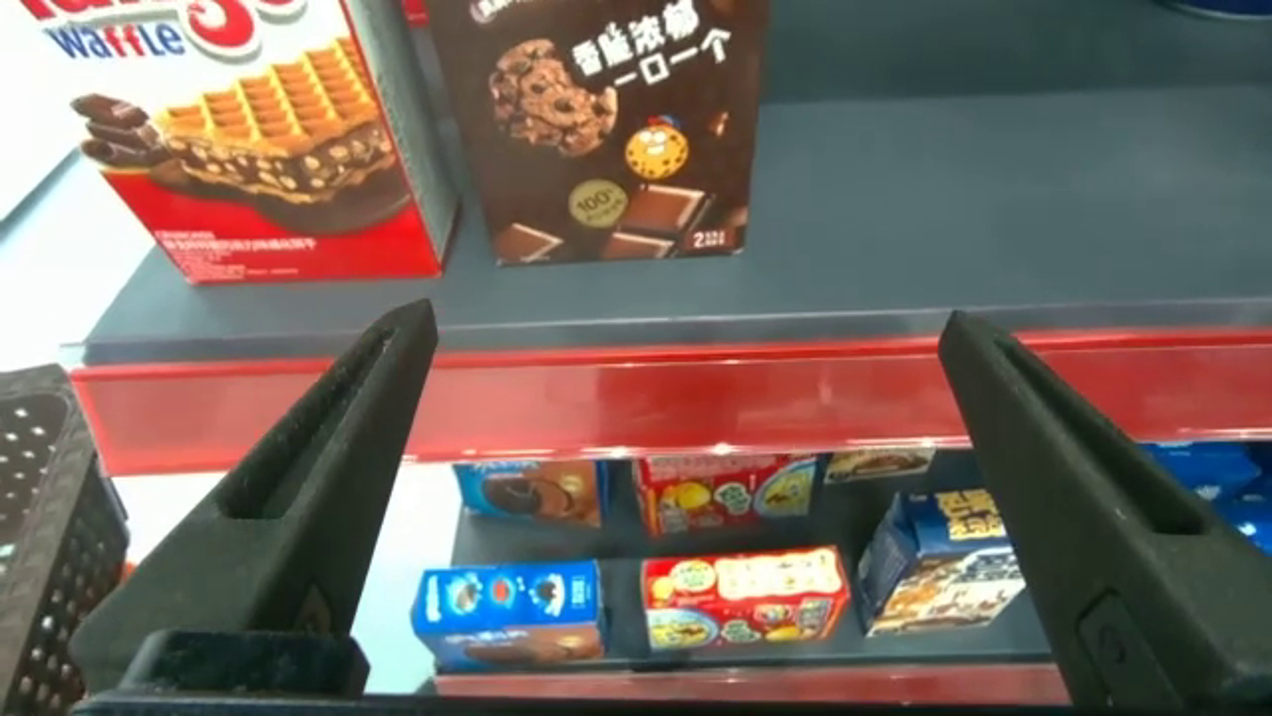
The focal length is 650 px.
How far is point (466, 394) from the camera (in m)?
0.201
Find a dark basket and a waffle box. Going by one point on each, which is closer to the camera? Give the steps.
Dark basket: pixel (64, 536), depth ≈ 22.5 cm
Waffle box: pixel (607, 86), depth ≈ 17.5 cm
Depths: 17.5 < 22.5
Closer to the camera: waffle box
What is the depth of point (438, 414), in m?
0.204
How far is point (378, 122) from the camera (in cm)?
17.5
